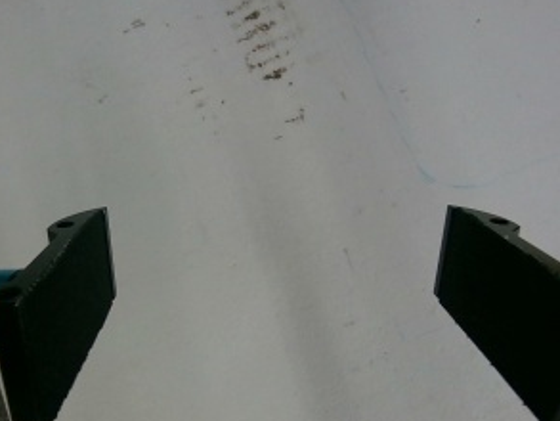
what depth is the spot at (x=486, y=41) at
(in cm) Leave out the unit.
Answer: 29.1
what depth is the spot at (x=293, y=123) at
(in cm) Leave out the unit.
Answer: 27.6
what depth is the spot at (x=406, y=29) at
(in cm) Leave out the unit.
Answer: 28.9
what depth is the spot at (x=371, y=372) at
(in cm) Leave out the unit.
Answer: 26.2
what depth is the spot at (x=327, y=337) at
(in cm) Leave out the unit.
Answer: 26.3
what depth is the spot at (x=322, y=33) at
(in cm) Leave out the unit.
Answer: 28.5
